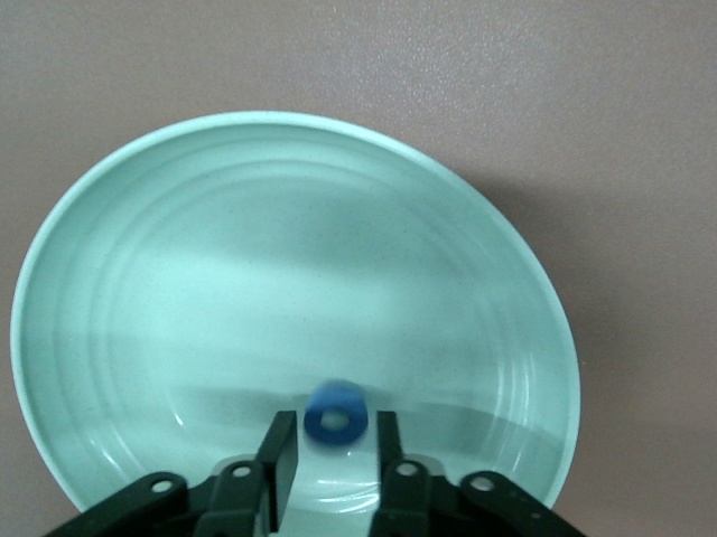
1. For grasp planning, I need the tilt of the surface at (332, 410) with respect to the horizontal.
Approx. 16 degrees.
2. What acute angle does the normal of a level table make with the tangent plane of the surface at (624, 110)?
Approx. 90 degrees.
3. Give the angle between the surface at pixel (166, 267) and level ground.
Approx. 12 degrees.
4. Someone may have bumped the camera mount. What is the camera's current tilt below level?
Approx. 73 degrees.
